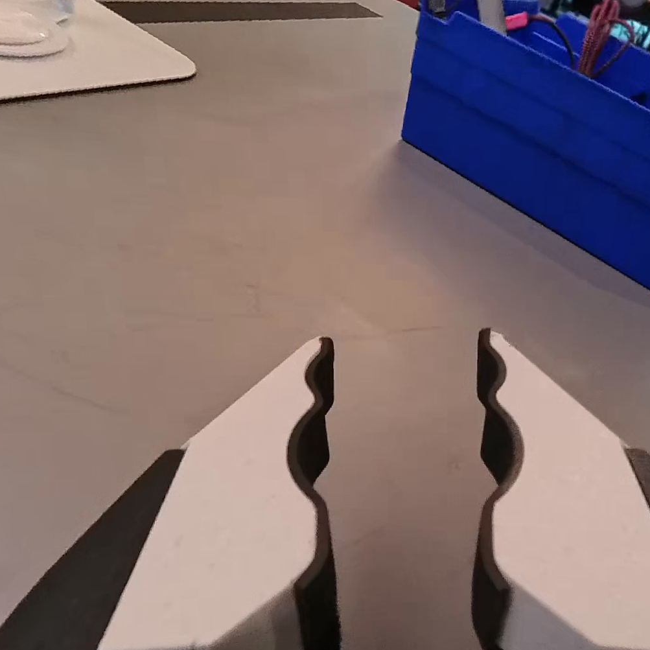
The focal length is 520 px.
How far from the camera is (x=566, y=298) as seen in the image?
13.21 inches

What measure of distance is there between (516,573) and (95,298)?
0.23 metres

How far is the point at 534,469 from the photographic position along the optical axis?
8.1cm

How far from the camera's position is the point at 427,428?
23.2 cm

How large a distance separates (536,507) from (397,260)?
265 mm

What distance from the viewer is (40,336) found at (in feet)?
0.78

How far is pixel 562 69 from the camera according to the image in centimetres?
34.9

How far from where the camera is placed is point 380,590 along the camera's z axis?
172mm

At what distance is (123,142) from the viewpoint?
36.8cm

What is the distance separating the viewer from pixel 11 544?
0.559ft

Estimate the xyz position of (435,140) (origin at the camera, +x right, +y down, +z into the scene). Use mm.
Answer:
(97, -149, 446)

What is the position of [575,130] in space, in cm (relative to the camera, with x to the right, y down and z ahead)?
(17.6, -13.3, 35.8)

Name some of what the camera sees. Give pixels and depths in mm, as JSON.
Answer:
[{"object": "bin", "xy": [593, 155], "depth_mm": 356}, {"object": "grey table", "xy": [54, 310], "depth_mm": 249}]
